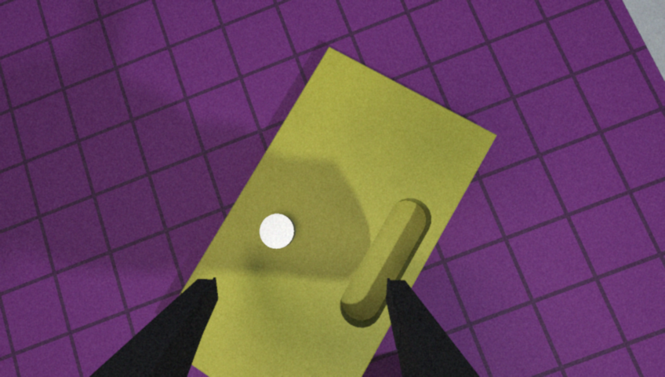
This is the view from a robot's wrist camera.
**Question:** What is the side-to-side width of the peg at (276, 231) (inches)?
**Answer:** 0.6

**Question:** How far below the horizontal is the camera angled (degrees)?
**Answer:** 82

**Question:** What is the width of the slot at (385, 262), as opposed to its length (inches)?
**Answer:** 0.7

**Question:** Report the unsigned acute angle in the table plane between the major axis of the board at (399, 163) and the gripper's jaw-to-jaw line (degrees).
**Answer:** 60

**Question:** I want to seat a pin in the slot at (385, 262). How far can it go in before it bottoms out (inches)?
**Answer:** 0.6

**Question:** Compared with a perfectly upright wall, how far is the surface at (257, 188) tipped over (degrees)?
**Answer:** 90

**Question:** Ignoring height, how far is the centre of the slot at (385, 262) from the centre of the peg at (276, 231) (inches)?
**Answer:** 2.0

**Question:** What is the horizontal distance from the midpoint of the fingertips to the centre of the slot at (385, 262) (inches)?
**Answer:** 1.3

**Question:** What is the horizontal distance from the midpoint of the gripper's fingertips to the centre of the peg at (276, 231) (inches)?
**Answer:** 1.0

